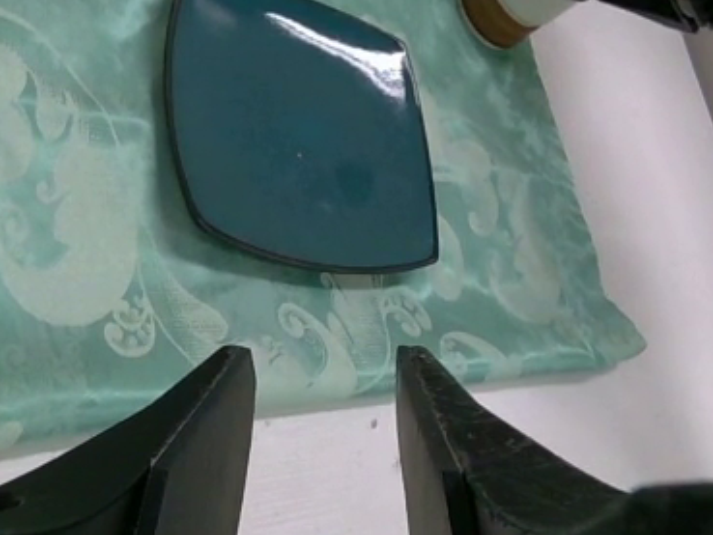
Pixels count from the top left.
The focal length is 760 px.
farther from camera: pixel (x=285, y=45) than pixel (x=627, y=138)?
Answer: No.
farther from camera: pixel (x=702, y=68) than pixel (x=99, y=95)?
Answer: Yes.
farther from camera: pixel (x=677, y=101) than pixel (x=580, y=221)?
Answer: Yes.
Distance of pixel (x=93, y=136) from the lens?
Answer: I'd estimate 38cm.
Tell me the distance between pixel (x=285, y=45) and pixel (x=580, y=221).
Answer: Somewhere around 29cm.
